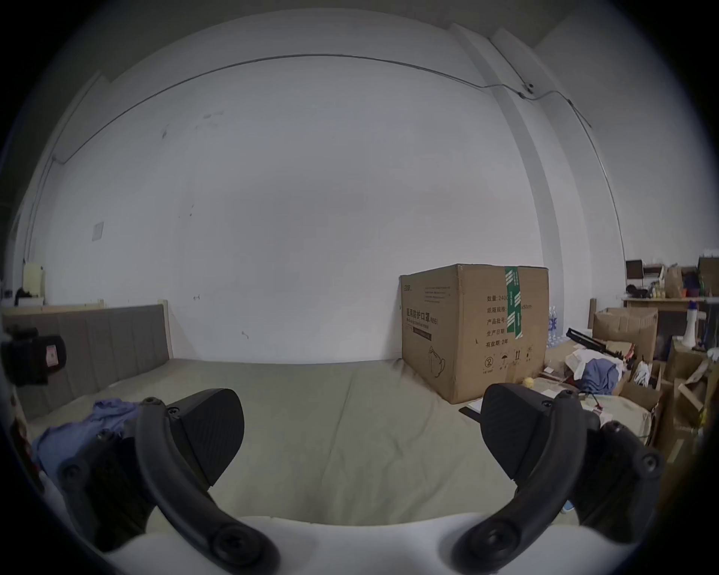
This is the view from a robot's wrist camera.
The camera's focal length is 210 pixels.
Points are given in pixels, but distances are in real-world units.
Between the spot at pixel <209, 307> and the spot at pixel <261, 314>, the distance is 35 cm.
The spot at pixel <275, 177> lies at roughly 115 cm from the camera.
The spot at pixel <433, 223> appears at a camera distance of 130 cm.
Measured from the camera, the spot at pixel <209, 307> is 108 cm away.
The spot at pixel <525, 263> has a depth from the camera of 145 cm.
